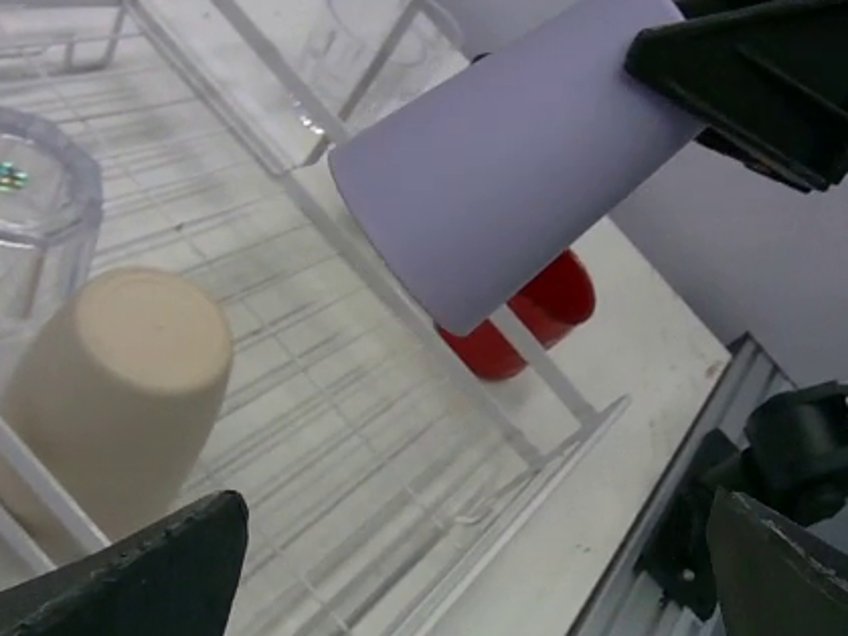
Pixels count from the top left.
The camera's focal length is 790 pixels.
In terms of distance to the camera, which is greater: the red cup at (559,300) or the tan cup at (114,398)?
The red cup
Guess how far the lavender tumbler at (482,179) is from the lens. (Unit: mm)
264 mm
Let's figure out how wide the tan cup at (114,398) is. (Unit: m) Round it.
0.08 m
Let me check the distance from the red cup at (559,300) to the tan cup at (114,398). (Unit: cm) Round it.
37 cm
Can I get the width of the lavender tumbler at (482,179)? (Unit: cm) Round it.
7 cm
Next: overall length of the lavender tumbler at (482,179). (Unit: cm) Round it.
10 cm
